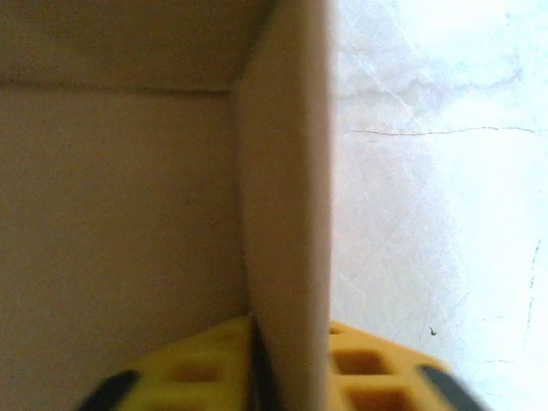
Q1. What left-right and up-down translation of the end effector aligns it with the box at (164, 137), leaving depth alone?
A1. Before approaching the box at (164, 137), the arm must first move 30mm left and 49mm up.

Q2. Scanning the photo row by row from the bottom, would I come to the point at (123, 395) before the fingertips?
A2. Yes.

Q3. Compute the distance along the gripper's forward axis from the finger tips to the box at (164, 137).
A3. Ignoring sideways offset, the box at (164, 137) is ahead of the fingertips along the tool axis by 21mm.

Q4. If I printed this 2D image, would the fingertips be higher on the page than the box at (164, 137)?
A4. No.

